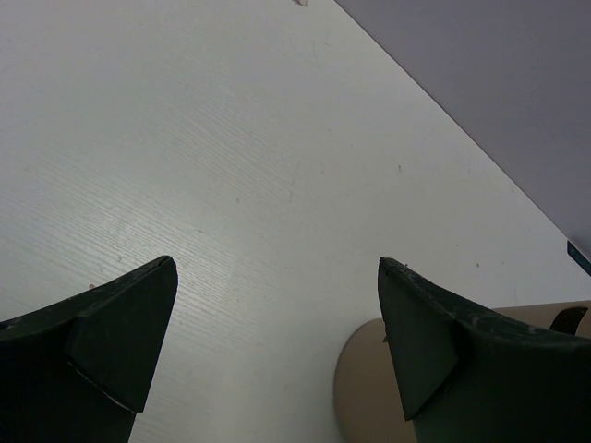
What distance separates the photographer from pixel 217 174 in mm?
364

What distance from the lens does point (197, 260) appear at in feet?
1.101

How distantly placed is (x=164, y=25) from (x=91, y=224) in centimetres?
22.0

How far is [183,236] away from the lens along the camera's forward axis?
0.333 metres

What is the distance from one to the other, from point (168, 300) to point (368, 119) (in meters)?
0.430

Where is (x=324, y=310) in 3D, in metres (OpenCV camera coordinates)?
(0.039, 0.094, 0.397)

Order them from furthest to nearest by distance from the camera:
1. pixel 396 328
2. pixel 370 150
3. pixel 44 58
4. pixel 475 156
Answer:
pixel 475 156, pixel 370 150, pixel 44 58, pixel 396 328

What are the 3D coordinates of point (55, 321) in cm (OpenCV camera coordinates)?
(-5.2, 2.1, 8.0)

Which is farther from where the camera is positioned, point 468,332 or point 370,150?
point 370,150

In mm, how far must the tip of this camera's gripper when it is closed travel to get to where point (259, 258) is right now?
222

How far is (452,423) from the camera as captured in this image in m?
0.082

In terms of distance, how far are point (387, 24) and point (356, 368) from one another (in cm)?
47.0

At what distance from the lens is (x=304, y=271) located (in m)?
0.394

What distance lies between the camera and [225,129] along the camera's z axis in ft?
1.247

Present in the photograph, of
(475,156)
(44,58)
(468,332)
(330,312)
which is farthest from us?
(475,156)

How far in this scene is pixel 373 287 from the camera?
1.443 feet

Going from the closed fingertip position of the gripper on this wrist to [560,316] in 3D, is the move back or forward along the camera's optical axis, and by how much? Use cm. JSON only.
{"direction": "forward", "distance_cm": 6.1}

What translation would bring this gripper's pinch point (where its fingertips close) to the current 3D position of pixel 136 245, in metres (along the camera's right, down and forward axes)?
(-0.126, 0.000, 0.161)

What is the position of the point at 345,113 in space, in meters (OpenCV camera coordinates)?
(0.076, -0.147, 0.479)

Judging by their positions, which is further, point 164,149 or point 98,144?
point 164,149

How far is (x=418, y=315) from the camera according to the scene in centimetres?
10.2

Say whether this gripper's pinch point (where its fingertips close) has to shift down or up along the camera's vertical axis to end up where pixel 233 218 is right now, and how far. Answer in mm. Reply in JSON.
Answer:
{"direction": "up", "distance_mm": 23}

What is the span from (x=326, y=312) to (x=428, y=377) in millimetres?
308

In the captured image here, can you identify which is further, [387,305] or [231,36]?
[231,36]

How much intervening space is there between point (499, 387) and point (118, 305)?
0.092 m

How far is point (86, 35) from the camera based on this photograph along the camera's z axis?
32.6 cm

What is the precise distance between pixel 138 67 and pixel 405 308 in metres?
0.343
